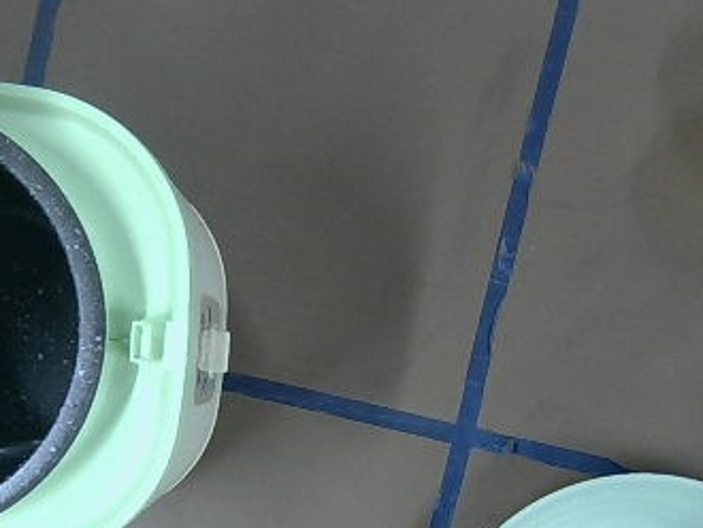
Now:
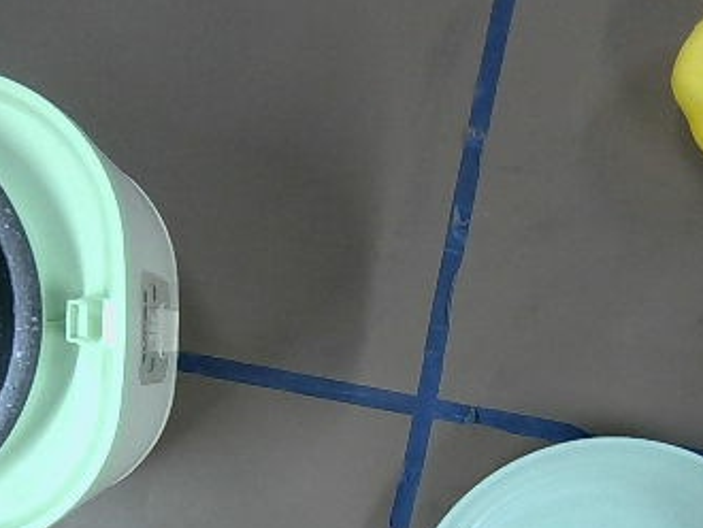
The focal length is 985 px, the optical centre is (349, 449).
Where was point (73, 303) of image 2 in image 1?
[137, 324]
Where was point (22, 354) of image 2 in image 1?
[84, 373]
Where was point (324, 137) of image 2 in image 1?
[376, 165]
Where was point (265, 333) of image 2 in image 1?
[308, 355]
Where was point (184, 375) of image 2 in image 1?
[227, 394]
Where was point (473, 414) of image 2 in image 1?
[512, 444]
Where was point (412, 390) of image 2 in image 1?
[451, 419]
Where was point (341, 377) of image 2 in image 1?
[382, 403]
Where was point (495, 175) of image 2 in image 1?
[542, 209]
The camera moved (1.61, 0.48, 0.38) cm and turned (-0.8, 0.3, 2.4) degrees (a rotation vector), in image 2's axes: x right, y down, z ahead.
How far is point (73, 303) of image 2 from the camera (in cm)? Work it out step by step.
Match in image 1: (137, 324)
Lens distortion: small
Corrected for the turn = (137, 324) rotated by (0.8, -0.3, -2.4) degrees = (126, 319)
Parallax in x = 126 - 73 = 53 px
Pixels from centre = 126 - 349 = -223 px
Depth = (focal length * move right - pixels from centre * move ahead) / parallax = (985 * 1.61 - (-223) * 0.38) / 53 = (1585.85 - (-84.74)) / 53 = 1670.59 / 53 = 31.5 cm
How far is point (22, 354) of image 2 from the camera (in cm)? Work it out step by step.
Match in image 1: (84, 373)
Lens distortion: small
Corrected for the turn = (84, 373) rotated by (0.8, -0.3, -2.4) degrees = (75, 370)
Parallax in x = 75 - 22 = 53 px
Pixels from centre = 75 - 349 = -274 px
Depth = (focal length * move right - pixels from centre * move ahead) / parallax = (985 * 1.61 - (-274) * 0.38) / 53 = (1585.85 - (-104.12)) / 53 = 1689.97 / 53 = 31.9 cm
